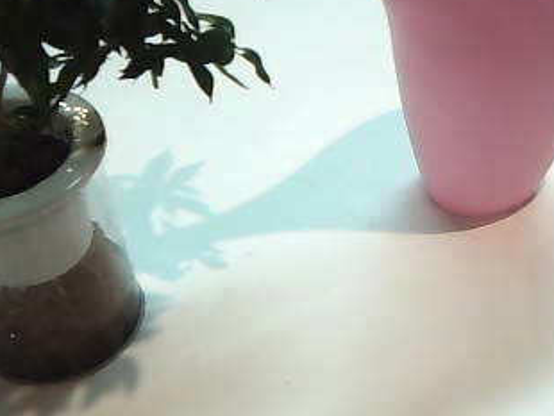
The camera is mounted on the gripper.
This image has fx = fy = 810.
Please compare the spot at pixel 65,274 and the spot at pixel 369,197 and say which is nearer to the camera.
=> Going with the spot at pixel 65,274.
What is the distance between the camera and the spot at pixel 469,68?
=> Looks like 0.440 m.
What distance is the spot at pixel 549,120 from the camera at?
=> Around 0.477 m.
